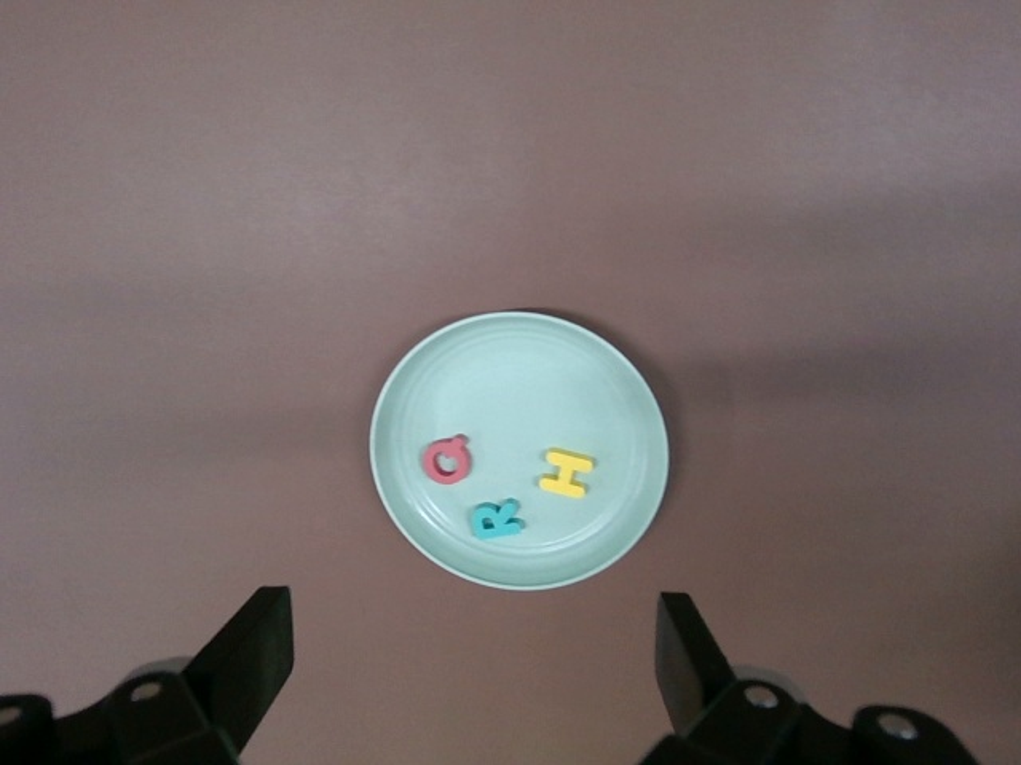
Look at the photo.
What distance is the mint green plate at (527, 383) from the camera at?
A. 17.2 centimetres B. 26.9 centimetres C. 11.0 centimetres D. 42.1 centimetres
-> D
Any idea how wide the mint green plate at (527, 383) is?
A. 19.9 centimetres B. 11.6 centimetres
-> A
